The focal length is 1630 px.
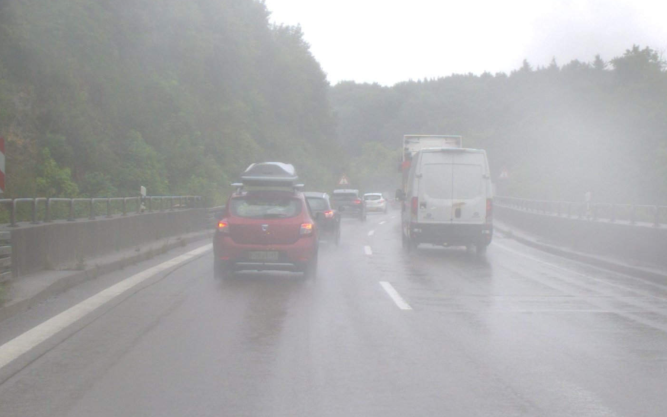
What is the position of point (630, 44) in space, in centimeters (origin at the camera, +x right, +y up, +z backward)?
(364, 200, -2013)

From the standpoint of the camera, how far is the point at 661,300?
20175mm

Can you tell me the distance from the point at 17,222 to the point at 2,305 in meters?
0.92

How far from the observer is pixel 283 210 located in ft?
85.5

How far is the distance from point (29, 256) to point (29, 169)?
13.7ft

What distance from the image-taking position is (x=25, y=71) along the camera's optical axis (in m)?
17.9

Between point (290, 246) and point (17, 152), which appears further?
point (290, 246)

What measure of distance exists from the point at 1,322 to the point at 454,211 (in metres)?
21.3

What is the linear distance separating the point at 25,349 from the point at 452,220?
2124 cm

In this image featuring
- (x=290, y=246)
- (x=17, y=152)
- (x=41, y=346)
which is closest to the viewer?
(x=41, y=346)

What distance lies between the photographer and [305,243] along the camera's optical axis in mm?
25939

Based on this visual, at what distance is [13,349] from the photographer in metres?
17.7

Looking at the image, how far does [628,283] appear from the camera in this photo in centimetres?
2030

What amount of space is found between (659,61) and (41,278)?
793 centimetres

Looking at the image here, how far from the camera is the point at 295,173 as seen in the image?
2609 cm

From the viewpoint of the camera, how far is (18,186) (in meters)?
22.0

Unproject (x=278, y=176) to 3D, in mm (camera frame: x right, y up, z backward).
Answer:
(-868, 511, -26064)

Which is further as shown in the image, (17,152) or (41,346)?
(17,152)

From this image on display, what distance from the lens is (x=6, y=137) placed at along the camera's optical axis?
2193cm

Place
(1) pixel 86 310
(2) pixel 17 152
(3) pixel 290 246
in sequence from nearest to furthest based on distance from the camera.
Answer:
(1) pixel 86 310 < (2) pixel 17 152 < (3) pixel 290 246

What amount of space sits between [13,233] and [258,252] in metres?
8.28

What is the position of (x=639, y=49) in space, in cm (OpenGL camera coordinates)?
(376, 194, -2018)
